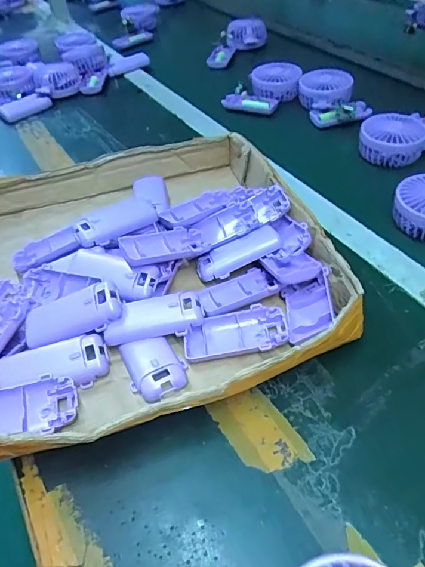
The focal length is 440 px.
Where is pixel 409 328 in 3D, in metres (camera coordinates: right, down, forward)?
(0.191, 0.044, 0.422)

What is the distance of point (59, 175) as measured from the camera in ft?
1.885

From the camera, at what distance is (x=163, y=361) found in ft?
1.253

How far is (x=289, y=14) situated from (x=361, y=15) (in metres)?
0.252

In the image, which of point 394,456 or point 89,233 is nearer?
point 394,456

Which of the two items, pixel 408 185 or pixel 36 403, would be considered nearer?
pixel 36 403

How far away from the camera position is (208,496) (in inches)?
12.80

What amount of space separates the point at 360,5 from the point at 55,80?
961 mm

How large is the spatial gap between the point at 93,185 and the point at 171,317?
27.9cm

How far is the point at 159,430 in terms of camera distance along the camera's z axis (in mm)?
367

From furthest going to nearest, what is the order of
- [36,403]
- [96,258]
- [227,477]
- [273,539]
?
[96,258], [36,403], [227,477], [273,539]

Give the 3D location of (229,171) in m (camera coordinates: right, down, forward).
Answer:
(0.024, -0.160, 0.621)

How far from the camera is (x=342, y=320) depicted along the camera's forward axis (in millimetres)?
357

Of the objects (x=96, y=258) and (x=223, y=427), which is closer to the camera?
(x=223, y=427)

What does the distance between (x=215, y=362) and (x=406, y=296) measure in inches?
8.40

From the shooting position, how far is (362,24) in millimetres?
1224

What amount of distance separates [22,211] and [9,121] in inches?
14.34

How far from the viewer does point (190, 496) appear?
32.6 centimetres

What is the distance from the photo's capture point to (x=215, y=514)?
31.6cm

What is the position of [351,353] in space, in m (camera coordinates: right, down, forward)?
(0.130, 0.065, 0.408)

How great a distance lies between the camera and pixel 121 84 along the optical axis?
944mm

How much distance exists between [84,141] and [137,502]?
641 millimetres

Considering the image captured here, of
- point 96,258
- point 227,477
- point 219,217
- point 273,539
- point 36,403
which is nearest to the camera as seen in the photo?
point 273,539
